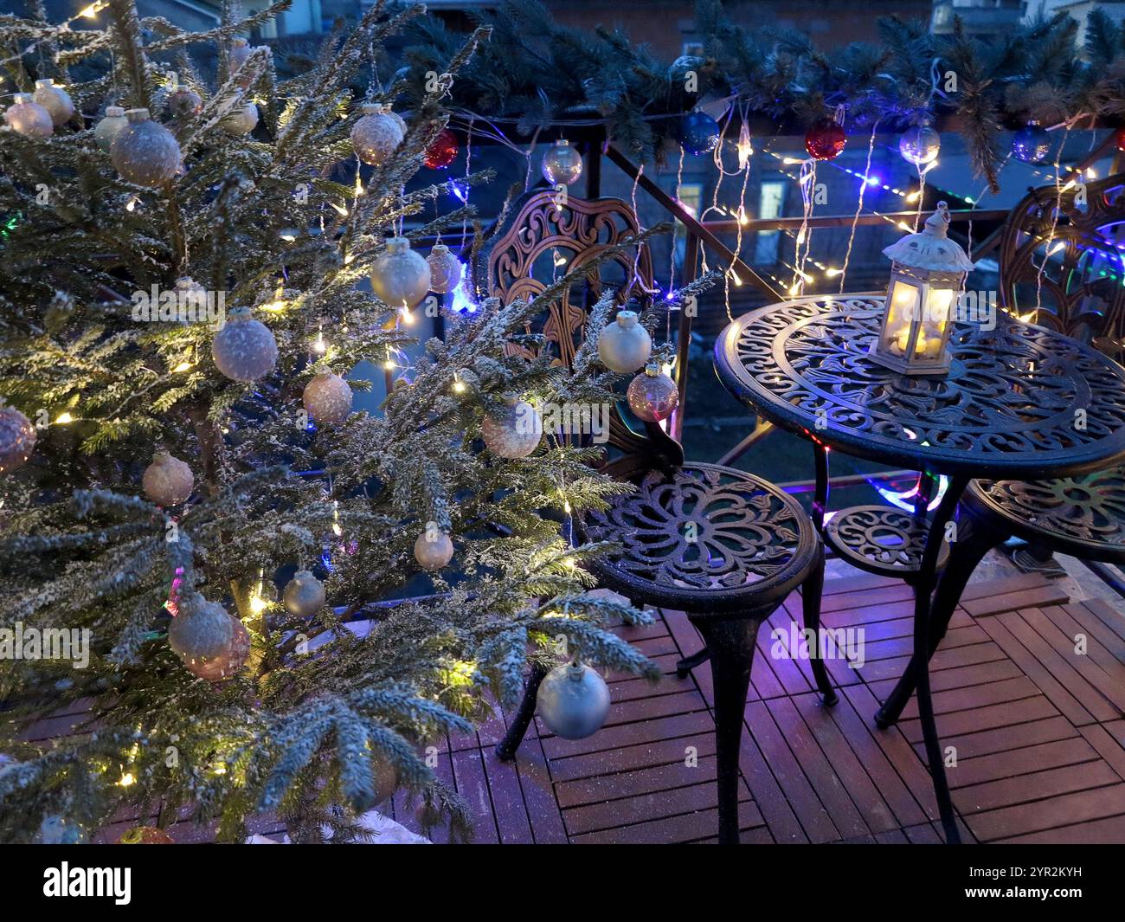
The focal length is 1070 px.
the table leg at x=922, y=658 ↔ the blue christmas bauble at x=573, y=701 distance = 0.71 m.
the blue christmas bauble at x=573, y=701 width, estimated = 0.07 m.
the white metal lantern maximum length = 0.23 m.
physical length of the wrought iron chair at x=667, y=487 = 0.92 m.
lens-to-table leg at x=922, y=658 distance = 1.49 m.
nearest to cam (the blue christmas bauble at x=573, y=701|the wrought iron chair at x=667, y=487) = The blue christmas bauble.
